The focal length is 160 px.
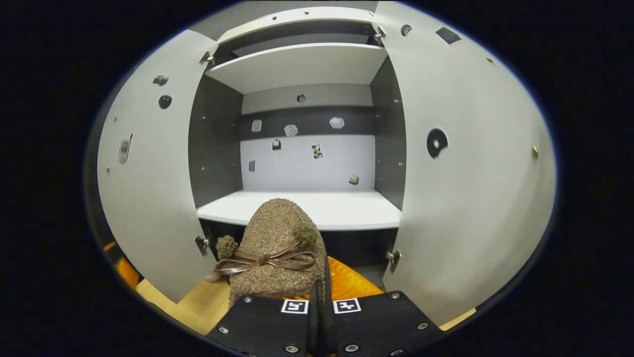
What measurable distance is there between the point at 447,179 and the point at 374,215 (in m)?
0.180

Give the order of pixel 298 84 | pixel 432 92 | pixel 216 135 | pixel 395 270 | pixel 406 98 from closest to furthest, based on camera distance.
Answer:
pixel 432 92 → pixel 406 98 → pixel 395 270 → pixel 216 135 → pixel 298 84

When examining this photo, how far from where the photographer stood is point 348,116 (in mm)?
503

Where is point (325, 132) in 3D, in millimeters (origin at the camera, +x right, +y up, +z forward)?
(25, 194, 521)

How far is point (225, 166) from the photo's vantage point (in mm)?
454

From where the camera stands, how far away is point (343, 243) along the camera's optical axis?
505mm

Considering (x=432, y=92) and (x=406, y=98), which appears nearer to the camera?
(x=432, y=92)

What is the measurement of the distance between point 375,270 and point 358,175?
359mm

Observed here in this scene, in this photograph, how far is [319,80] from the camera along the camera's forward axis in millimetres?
455

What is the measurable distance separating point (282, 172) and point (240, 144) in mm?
210

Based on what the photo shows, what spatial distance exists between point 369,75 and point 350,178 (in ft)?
1.383

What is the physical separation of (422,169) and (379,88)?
350mm

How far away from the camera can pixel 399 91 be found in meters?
0.258

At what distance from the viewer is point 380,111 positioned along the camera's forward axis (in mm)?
410

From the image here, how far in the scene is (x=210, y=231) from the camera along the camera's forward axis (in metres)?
0.350

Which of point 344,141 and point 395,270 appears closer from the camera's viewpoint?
point 395,270

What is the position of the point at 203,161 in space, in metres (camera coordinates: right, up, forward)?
(-0.310, 0.062, 0.344)

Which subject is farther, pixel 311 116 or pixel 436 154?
pixel 311 116

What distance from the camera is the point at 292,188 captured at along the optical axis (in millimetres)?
569

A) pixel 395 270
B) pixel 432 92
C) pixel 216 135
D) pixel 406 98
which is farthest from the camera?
pixel 216 135

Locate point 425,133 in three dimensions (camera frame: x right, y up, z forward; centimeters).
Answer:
(16.4, 8.4, 18.9)

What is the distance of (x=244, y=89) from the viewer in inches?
17.83

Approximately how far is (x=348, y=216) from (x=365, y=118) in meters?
0.399
